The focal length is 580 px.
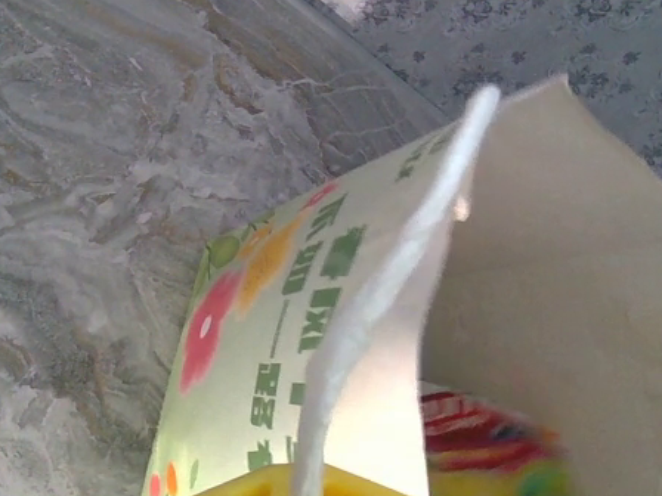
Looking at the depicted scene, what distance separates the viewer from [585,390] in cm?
28.7

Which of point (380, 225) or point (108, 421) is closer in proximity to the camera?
point (380, 225)

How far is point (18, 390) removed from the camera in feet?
1.000

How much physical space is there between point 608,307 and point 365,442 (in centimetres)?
18.5

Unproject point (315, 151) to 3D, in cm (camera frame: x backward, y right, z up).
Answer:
(-47.3, -1.3, 7.8)

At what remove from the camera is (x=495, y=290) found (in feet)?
1.019

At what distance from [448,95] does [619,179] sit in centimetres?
37.7

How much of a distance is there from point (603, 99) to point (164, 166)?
39.2 cm

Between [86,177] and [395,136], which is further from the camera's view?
[395,136]

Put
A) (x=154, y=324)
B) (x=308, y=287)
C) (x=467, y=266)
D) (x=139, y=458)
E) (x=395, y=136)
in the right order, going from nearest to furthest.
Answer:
(x=308, y=287)
(x=467, y=266)
(x=139, y=458)
(x=154, y=324)
(x=395, y=136)

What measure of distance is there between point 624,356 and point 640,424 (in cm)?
3.1

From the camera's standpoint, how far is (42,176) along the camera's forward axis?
1.127 feet

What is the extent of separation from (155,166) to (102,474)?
0.200 metres

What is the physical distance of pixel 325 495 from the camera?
0.256 feet

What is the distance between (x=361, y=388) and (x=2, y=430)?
0.834 feet

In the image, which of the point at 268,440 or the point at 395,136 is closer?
the point at 268,440

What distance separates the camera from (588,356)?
0.284 m

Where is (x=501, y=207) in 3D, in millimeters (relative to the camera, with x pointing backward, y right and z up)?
(-260, 74, 17)

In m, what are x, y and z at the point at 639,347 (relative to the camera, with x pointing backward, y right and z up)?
(-0.265, 0.136, -0.045)

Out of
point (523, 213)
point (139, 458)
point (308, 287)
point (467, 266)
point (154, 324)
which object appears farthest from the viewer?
point (154, 324)

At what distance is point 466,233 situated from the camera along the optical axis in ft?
0.944

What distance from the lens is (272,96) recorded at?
1.518ft

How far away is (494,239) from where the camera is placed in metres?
0.285
